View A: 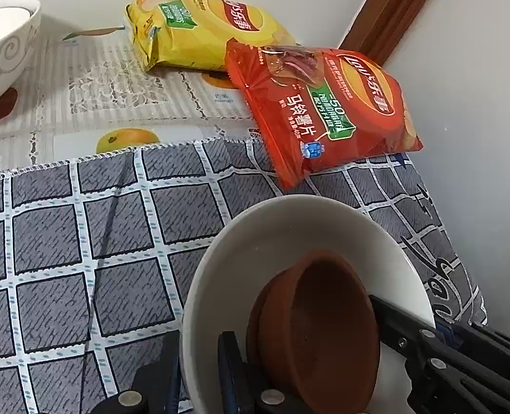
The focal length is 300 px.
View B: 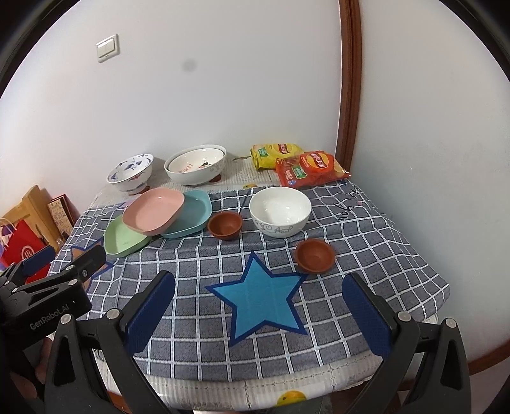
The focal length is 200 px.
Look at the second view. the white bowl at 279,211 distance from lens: 42.5 centimetres
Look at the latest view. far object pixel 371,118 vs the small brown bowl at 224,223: Pixel 371,118
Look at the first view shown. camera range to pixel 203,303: 9.4 centimetres
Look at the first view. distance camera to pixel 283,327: 8.9 centimetres
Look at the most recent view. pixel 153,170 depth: 65.7 centimetres
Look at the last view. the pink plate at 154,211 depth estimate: 42.2 centimetres
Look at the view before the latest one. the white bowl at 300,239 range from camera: 13.5 centimetres
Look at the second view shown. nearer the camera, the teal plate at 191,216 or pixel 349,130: The teal plate at 191,216
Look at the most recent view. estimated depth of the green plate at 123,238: 41.0 centimetres
